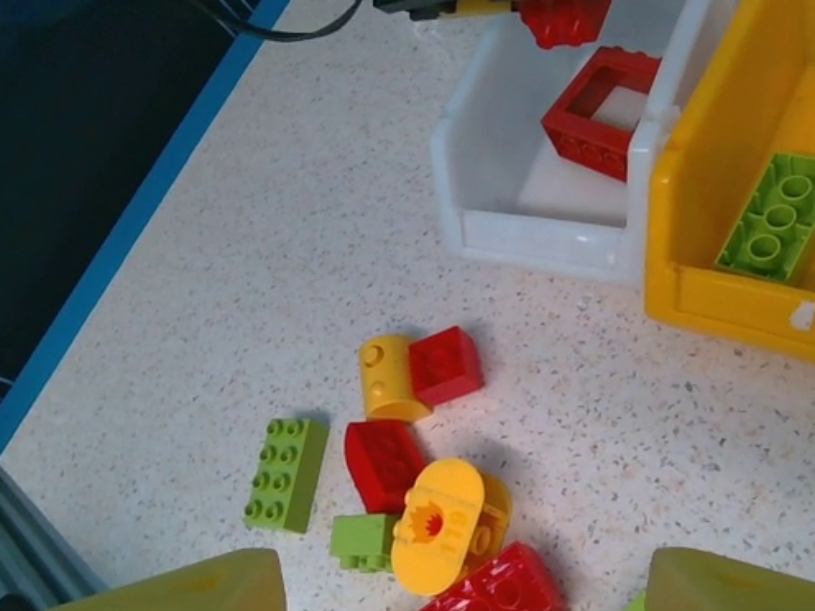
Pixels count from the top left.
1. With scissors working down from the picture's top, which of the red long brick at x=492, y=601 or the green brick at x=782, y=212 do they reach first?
the green brick
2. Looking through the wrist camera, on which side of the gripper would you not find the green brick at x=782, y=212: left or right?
left
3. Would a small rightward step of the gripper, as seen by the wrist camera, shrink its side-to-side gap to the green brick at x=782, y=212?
yes
